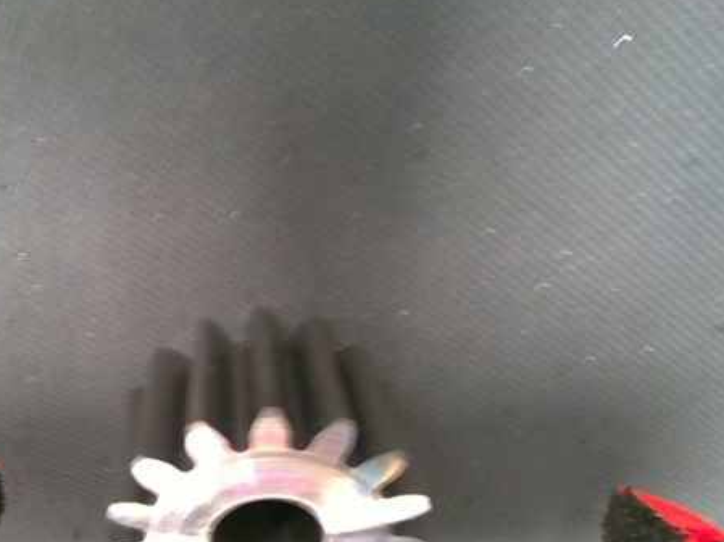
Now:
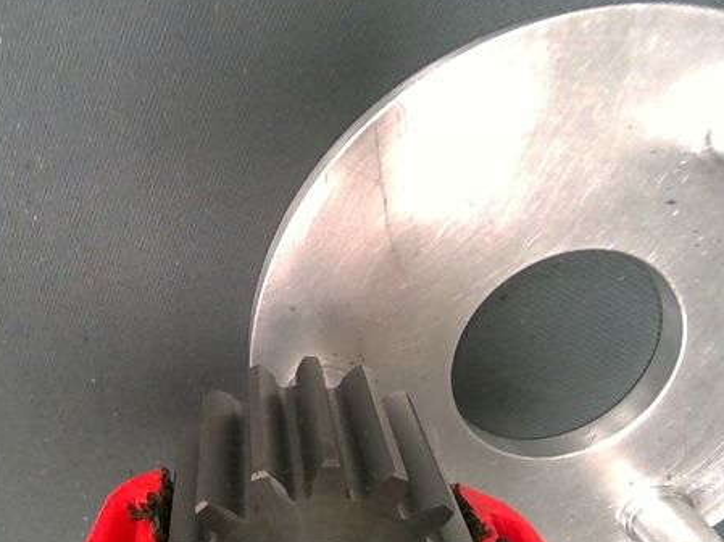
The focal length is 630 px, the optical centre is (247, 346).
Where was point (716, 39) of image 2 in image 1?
out of view
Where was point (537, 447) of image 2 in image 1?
out of view
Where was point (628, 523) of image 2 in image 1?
out of view
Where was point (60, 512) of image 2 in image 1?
[512, 269]
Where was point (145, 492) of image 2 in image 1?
on the gripper
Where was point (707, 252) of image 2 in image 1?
out of view
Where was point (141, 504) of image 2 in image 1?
on the gripper
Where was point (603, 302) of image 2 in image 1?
out of view
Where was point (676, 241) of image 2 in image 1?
out of view
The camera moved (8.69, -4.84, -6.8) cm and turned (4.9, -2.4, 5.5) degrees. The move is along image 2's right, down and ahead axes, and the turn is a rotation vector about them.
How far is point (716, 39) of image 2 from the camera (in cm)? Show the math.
In image 1: out of view, so can't triangulate
Depth by eye ≈ 11.1 cm
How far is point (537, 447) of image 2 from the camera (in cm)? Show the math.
In image 1: out of view, so can't triangulate
Depth by eye ≈ 14.9 cm
